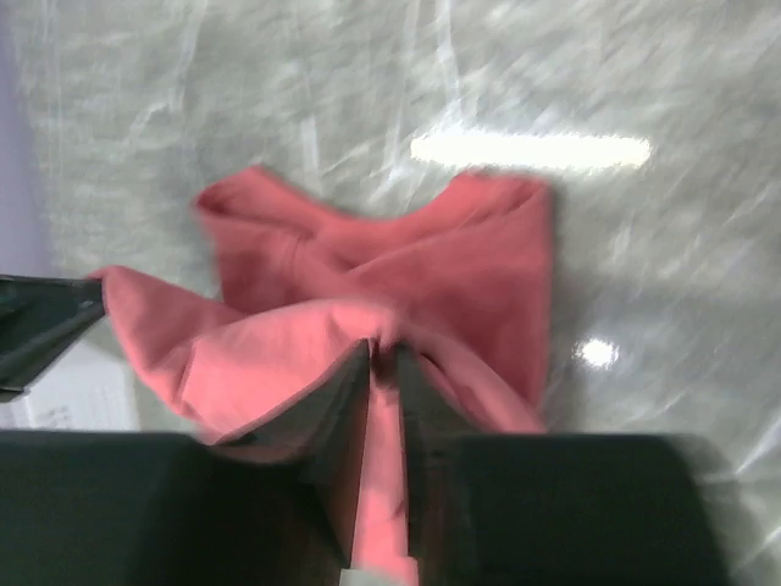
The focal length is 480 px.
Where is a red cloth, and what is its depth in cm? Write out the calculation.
Pixel: (448, 277)
Opposite edges: (106, 306), (550, 296)
Size in the image = sqrt((550 - 106)**2 + (306 - 296)**2) = 444 px
True size ~ 22.6 cm
Distance = focal length * true size / size in the image = 480 * 22.6 / 444 = 24.4 cm
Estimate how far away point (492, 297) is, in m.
0.226
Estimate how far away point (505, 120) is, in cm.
21.1
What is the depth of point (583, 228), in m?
0.202
